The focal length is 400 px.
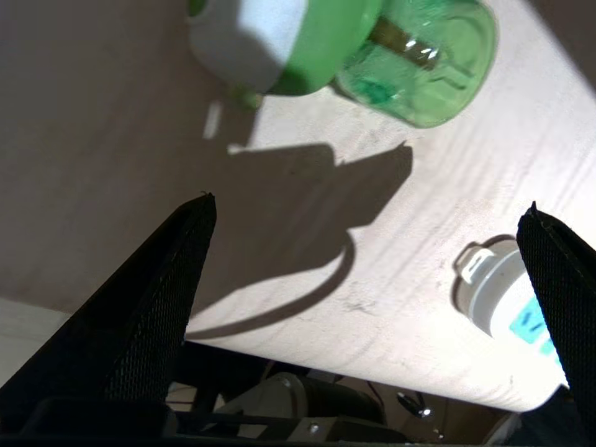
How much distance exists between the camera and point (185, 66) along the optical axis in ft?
0.442

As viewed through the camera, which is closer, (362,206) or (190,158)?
(190,158)

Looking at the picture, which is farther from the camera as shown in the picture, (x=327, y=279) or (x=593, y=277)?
(x=327, y=279)

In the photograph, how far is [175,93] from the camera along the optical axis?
13.7cm

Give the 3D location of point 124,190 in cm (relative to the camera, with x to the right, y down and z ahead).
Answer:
(-5.9, -1.1, 14.4)

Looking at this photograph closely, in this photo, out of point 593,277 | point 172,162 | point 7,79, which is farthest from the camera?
point 172,162

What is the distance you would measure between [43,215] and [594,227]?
298 mm

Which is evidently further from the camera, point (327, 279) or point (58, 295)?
point (327, 279)

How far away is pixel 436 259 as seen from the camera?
20.8cm

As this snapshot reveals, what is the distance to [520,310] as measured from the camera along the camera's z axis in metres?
0.195

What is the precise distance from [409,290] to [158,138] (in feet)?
0.463

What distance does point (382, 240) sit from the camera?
0.191 m

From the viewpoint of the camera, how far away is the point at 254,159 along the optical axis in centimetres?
15.4

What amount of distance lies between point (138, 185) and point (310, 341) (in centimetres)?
10.8

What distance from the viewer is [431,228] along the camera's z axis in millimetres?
199

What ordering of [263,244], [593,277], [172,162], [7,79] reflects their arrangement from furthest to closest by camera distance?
[263,244] → [172,162] → [7,79] → [593,277]

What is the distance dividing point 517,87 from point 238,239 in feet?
0.486

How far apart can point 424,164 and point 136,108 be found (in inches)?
4.74

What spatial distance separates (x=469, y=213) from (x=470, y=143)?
38 mm

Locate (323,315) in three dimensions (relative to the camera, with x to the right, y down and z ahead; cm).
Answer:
(1.3, 4.4, 19.5)

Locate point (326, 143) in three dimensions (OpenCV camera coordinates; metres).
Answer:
(0.011, -0.032, 0.161)

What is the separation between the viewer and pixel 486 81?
176 millimetres

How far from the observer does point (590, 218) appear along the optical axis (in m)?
0.242
